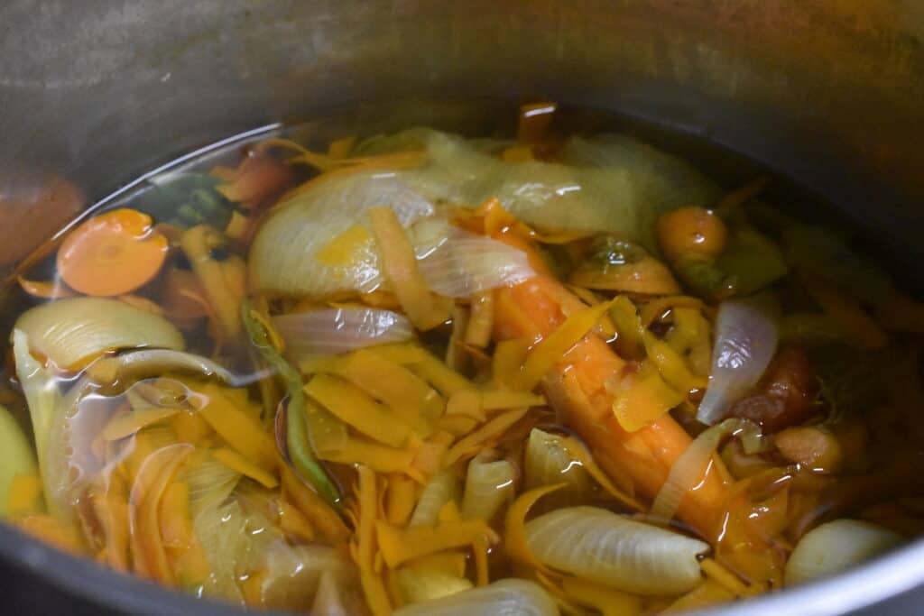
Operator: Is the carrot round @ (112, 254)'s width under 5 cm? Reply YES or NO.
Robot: YES.
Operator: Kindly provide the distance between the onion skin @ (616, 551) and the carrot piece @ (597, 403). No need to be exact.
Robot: Approx. 5 cm.
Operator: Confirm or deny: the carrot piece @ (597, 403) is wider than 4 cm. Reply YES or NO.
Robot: NO.
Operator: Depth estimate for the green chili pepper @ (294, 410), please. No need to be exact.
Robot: Approx. 38 cm.
